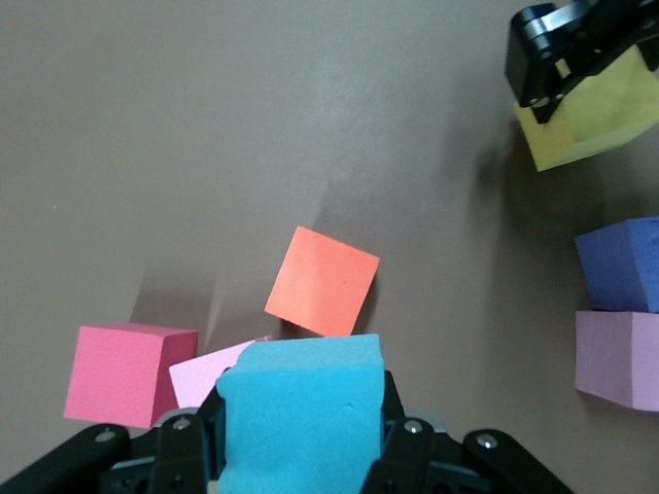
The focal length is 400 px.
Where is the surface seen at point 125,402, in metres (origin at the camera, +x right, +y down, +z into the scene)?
(-0.136, 0.099, 0.260)

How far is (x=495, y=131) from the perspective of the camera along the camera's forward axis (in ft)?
1.09

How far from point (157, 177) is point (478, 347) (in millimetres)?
300

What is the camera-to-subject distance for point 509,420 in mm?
303

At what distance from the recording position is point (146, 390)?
0.26m

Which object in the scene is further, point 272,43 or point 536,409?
point 272,43

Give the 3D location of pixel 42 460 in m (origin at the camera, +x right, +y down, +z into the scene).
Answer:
(-0.071, 0.051, 0.097)

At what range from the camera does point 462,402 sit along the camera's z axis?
306 mm

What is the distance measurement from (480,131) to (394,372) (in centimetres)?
21.0

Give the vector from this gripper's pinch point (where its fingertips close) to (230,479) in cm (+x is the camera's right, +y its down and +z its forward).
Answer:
(-2.1, 0.8, -4.3)

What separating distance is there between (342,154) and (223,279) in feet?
0.47

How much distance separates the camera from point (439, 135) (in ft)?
1.09

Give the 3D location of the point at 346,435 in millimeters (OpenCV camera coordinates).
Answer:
(4, 56, 121)

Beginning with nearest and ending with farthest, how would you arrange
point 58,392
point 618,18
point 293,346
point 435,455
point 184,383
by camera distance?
point 435,455
point 293,346
point 618,18
point 184,383
point 58,392

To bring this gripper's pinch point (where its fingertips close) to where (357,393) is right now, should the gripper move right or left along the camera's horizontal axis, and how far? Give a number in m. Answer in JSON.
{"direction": "right", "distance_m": 0.018}

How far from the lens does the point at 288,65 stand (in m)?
0.35

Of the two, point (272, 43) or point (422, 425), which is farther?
point (272, 43)

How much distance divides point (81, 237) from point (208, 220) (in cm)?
11.0

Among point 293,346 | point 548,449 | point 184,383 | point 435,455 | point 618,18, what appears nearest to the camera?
point 435,455

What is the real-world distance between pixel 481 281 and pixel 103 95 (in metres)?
0.36

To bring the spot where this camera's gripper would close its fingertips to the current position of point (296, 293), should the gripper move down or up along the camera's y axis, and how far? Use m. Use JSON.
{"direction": "up", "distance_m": 0.034}

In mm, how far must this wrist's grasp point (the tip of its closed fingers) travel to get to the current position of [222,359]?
112

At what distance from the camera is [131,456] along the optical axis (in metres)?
0.11

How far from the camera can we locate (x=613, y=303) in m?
0.29

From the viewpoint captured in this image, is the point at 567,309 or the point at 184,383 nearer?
the point at 184,383

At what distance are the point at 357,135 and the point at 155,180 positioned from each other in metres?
0.18

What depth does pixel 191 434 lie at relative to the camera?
109 mm
